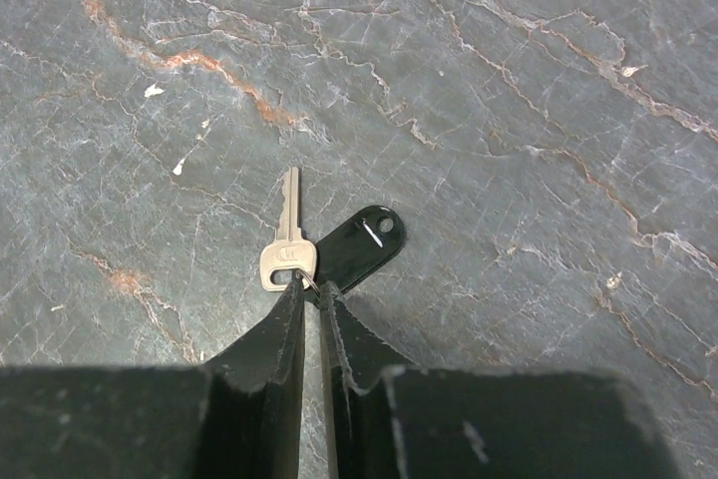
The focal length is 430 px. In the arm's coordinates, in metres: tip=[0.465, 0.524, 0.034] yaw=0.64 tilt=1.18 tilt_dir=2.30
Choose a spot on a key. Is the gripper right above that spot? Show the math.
Key: pixel (290, 253)
Going straight down, the gripper lands at: (320, 295)
Offset right in the picture ≈ -0.012 m
Offset up in the picture ≈ 0.017 m
Picture right, in the arm's axes = (cos(yaw), sin(yaw)) = (cos(0.64), sin(0.64)) = (0.802, 0.597)
Picture up, in the arm's axes = (-sin(yaw), cos(yaw)) = (-0.597, 0.802)
Move = offset right × picture right + offset up × picture up = -0.012 × (0.802, 0.597) + 0.017 × (-0.597, 0.802) = (-0.020, 0.006) m
Goal = tip + move = (0.465, 0.524) + (-0.020, 0.006) = (0.445, 0.530) m
Distance to move = √((-0.020)² + 0.006²) = 0.021 m
Lined up (within 0.02 m)? 0.021 ≥ 0.02, so no
